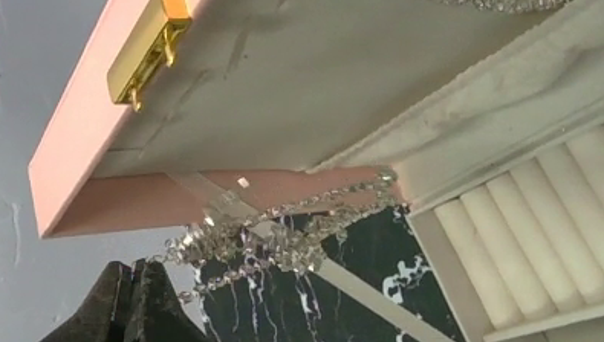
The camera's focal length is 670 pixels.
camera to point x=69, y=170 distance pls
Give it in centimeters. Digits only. 18.1
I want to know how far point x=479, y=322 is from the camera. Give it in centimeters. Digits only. 30.5
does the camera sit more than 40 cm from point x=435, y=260 No.
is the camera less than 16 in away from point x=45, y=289 No.
